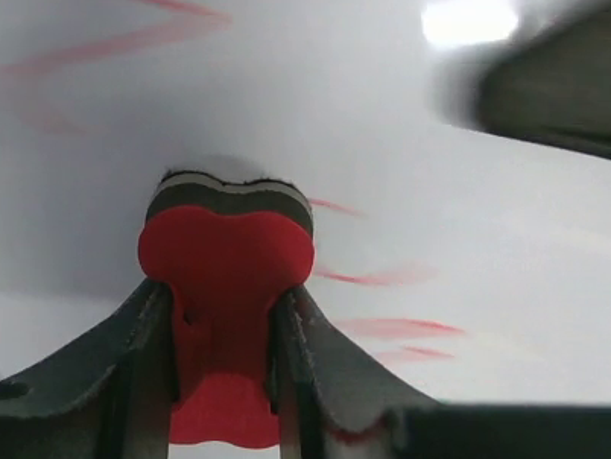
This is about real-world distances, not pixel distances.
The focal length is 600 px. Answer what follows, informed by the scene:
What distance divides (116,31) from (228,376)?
7.7 centimetres

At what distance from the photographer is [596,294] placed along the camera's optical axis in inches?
6.11

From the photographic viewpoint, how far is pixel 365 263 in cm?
15.1

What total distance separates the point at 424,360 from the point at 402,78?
0.274 ft

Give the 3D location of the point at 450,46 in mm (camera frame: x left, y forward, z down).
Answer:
(-28, 118, -36)

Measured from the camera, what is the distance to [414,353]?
0.168 m

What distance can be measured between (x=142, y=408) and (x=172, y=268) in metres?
0.040

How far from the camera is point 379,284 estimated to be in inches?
6.09

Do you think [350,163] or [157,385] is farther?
[350,163]

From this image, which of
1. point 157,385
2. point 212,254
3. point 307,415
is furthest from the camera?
point 212,254

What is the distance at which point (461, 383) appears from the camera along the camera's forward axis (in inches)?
6.86

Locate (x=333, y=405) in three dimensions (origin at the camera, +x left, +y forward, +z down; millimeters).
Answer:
(-3, 72, 21)

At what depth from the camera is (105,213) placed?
5.64 inches

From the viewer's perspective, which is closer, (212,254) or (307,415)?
(307,415)

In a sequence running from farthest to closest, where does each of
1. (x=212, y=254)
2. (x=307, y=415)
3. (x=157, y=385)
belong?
(x=212, y=254), (x=157, y=385), (x=307, y=415)

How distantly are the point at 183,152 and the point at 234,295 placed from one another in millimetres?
34

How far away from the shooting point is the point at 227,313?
12.7 cm

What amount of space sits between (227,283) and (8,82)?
64 mm

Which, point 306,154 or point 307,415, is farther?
point 306,154

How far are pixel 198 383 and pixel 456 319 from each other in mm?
71

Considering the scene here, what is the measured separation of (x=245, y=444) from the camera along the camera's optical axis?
139 millimetres

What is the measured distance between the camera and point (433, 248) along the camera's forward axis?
14.8 cm

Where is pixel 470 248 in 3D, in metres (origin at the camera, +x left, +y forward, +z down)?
(-0.039, 0.147, 0.005)
